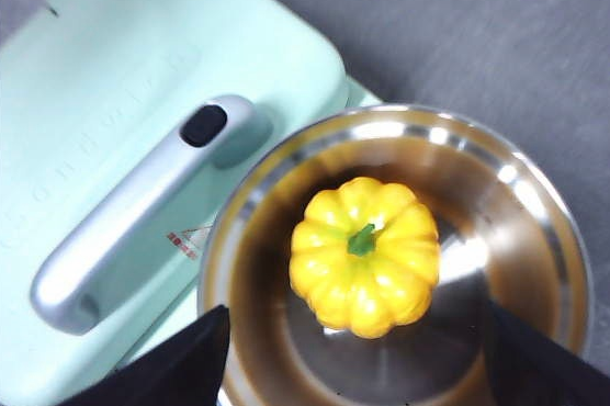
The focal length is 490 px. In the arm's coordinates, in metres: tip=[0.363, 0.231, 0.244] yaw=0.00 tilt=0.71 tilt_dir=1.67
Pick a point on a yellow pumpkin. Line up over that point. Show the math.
Yellow pumpkin: pixel (363, 256)
Spot straight below the gripper: (374, 347)
Offset right in the image ≈ -0.004 m
Offset up in the image ≈ 0.040 m
Image right, in the arm's axes = (cos(yaw), sin(yaw)) = (cos(0.00), sin(0.00)) = (1.000, 0.000)
Image up, in the arm's axes = (-sin(yaw), cos(yaw)) = (0.000, 1.000)
Move = offset right × image right + offset up × image up = -0.004 × (1.000, 0.000) + 0.040 × (0.000, 1.000) = (-0.004, 0.040) m
Goal = tip + move = (0.363, 0.231) + (-0.004, 0.040) = (0.359, 0.271) m
Distance to move = √((-0.004)² + 0.040²) = 0.040 m
Lined up before moving (within 0.02 m)? 0.040 ≥ 0.02, so no
